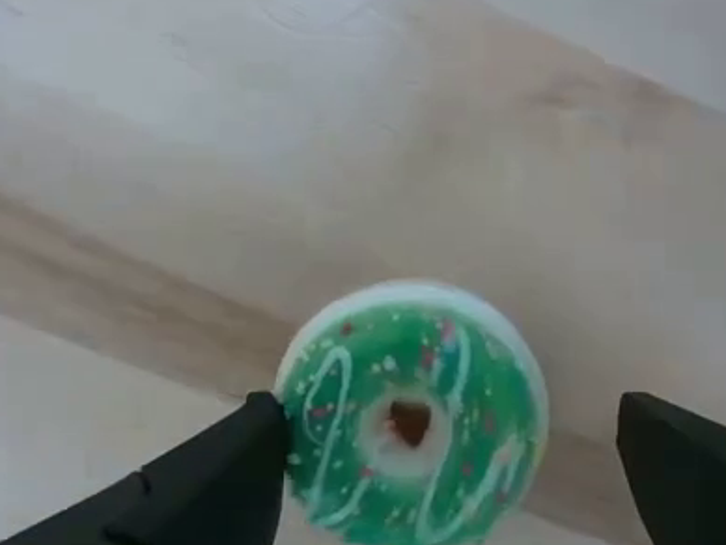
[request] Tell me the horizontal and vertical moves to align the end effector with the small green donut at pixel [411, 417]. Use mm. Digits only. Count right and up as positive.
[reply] -8, +3
